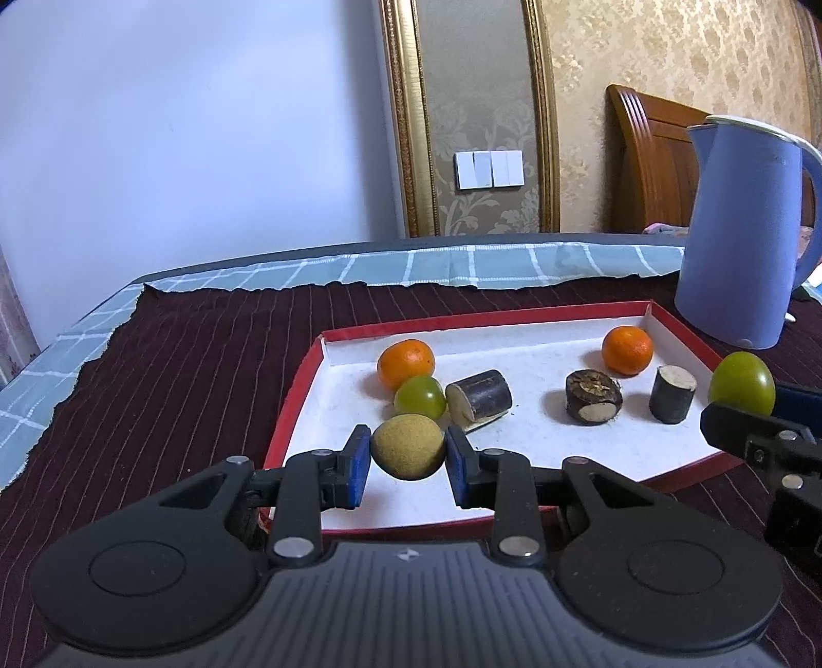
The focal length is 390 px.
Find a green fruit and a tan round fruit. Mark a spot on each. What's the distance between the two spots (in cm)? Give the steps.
Green fruit: pixel (421, 395), depth ~ 25.0 cm
Tan round fruit: pixel (406, 446), depth ~ 13.8 cm
Offset across the image ~ 1.0 cm
Depth offset = 25.0 - 13.8 = 11.2 cm
Straight-line distance = sqrt(offset across the image**2 + depth offset**2) = sqrt(1.0**2 + 11.2**2) = 11.2 cm
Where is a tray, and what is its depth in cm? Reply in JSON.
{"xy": [535, 346], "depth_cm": 32.8}
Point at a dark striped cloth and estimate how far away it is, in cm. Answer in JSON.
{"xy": [189, 384], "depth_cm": 33.4}
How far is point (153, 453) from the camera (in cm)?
25.1
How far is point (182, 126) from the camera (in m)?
0.724
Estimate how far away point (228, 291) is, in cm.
53.4
